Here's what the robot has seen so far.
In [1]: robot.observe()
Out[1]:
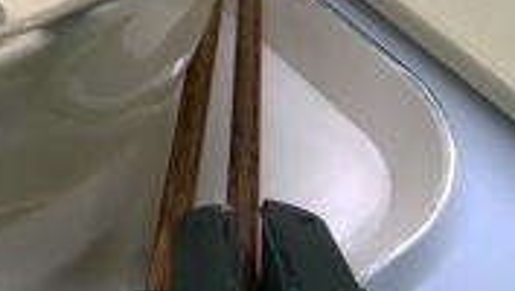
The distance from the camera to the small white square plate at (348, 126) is 15.5 centimeters.
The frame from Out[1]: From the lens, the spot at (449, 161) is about 13.3 centimeters away.
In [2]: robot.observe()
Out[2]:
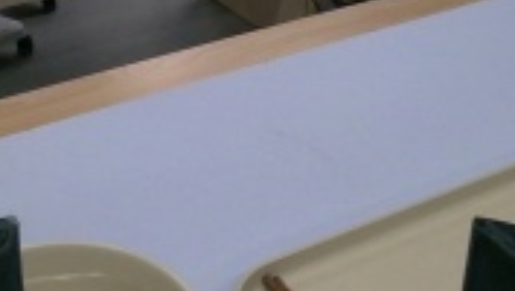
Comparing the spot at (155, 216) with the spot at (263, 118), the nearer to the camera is the spot at (155, 216).
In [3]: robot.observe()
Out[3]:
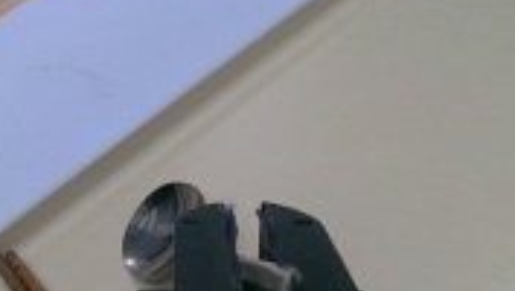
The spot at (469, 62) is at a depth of 26.1 centimeters.
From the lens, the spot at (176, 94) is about 29.9 centimeters away.
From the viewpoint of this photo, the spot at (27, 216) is 24.1 centimeters away.
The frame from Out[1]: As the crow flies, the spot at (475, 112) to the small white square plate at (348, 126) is 3.2 centimeters.
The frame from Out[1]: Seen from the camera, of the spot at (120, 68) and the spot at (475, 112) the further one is the spot at (475, 112).
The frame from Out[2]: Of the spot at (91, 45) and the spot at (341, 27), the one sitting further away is the spot at (91, 45).
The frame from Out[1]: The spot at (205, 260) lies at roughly 8.6 centimeters from the camera.
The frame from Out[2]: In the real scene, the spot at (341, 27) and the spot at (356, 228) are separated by 33.7 centimeters, point to point.
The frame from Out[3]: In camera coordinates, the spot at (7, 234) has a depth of 23.6 centimeters.
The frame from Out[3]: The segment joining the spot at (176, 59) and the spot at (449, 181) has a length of 15.8 centimeters.
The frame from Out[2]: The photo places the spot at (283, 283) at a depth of 31.4 centimeters.
